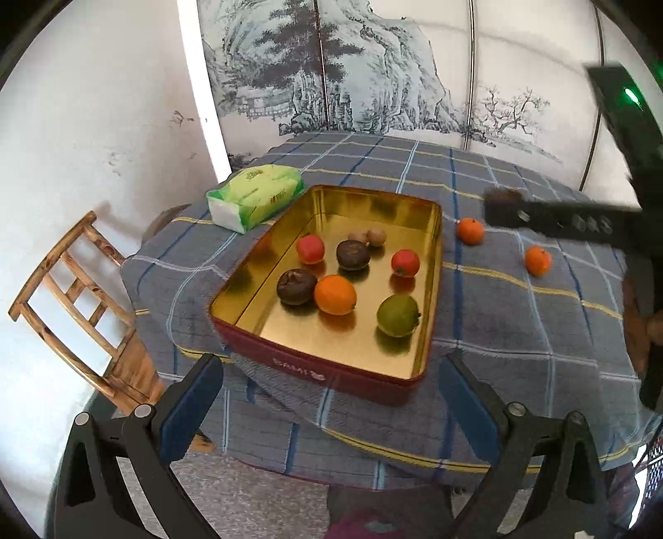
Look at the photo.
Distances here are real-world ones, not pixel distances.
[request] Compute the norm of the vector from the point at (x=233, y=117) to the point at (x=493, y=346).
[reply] 1128 millimeters
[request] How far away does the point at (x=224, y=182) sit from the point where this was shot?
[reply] 508 millimeters
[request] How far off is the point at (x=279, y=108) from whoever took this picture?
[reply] 786 millimeters
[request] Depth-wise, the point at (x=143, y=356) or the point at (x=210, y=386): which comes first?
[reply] The point at (x=210, y=386)
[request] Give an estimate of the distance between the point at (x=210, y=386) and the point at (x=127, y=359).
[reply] 737 millimeters
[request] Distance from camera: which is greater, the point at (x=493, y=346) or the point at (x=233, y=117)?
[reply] The point at (x=233, y=117)
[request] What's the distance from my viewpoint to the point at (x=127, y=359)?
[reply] 549 millimeters
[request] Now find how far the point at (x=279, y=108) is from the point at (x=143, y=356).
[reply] 954 millimeters
